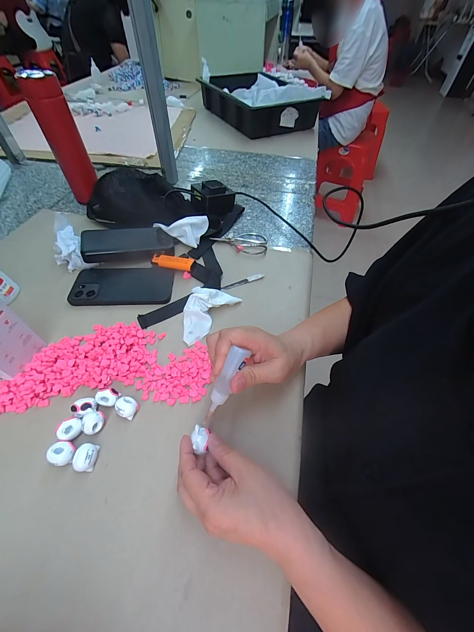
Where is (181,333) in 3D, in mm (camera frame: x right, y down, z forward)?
(-83, 26, 382)

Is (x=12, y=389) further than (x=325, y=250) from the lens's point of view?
No

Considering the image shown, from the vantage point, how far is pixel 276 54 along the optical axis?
164.4 centimetres

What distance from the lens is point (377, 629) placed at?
17.9 cm

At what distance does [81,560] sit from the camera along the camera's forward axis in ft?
0.762

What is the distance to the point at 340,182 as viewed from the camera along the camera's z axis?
7.583 ft

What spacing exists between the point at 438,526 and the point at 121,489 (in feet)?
0.902

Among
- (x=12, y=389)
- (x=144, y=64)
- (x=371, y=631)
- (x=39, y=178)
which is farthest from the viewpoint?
(x=39, y=178)

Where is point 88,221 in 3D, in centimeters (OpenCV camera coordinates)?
(-32.4, -20.7, 55.5)

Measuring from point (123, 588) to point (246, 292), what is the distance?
14.61 inches

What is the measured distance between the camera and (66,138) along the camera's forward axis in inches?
20.29

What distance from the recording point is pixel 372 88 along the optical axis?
138.7cm

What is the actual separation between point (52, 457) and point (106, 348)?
13.4 centimetres

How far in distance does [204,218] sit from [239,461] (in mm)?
415

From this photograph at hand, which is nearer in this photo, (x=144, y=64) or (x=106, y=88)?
(x=144, y=64)

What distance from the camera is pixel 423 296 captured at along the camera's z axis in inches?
8.91

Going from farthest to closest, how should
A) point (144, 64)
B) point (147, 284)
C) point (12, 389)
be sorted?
1. point (144, 64)
2. point (147, 284)
3. point (12, 389)

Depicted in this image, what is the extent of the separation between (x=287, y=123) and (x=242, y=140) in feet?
0.583

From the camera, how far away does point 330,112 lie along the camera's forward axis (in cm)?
141.7

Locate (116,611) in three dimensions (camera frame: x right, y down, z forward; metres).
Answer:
(-0.102, 0.250, 0.214)

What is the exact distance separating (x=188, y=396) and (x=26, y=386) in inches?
7.94

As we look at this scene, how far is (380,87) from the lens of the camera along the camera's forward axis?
140.4 cm

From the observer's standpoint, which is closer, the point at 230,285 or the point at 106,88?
the point at 230,285
